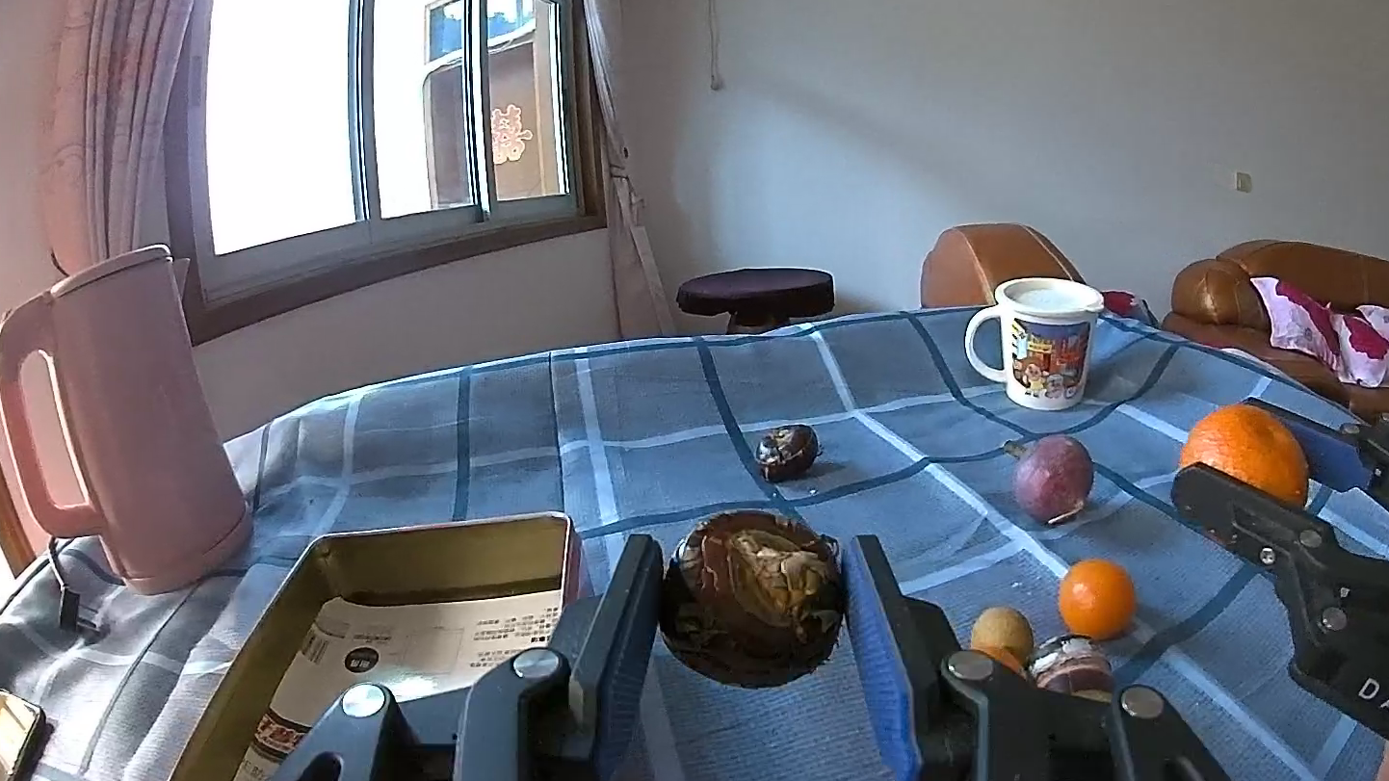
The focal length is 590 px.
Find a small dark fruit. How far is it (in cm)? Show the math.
Position in the image: (786, 454)
Edge pixels: (755, 459), (819, 447)
Size in the image = √((819 − 755)² + (459 − 447)²) = 65 px
Physical size ≈ 4.3 cm
Depth = focal length × physical size / size in the image = 590 × 4.3 / 65 = 39.0 cm
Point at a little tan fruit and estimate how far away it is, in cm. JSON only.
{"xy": [1001, 633], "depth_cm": 20.7}
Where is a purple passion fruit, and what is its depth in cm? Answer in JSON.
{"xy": [1054, 479], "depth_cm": 29.2}
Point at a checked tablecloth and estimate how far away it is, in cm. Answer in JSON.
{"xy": [510, 446], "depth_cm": 42.0}
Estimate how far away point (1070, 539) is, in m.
0.288
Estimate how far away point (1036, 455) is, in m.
0.304
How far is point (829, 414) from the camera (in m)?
0.476
